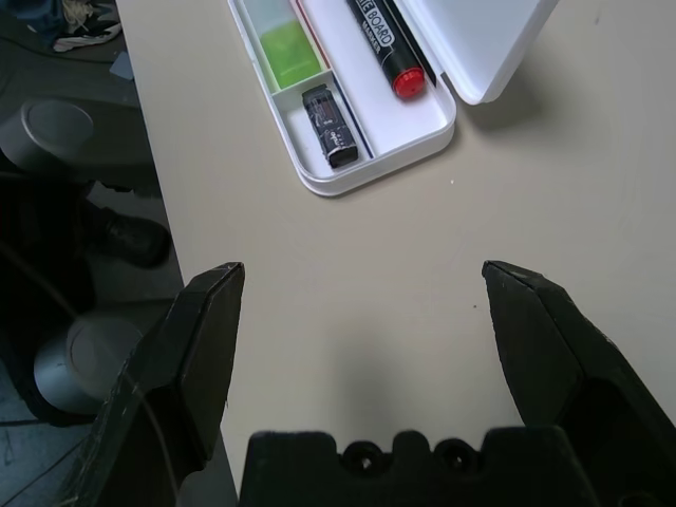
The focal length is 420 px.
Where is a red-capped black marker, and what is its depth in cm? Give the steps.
Pixel: (402, 69)
Edges: (374, 51), (403, 36)
Size in pixels = sqrt((403 - 374)^2 + (51 - 36)^2) = 33 px
True size ≈ 1.7 cm
Depth = focal length * true size / size in pixels = 420 * 1.7 / 33 = 21.6 cm
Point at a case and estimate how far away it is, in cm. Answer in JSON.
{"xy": [472, 41], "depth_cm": 19.1}
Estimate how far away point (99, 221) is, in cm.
98.2
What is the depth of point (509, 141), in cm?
21.2
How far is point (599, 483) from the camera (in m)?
0.074
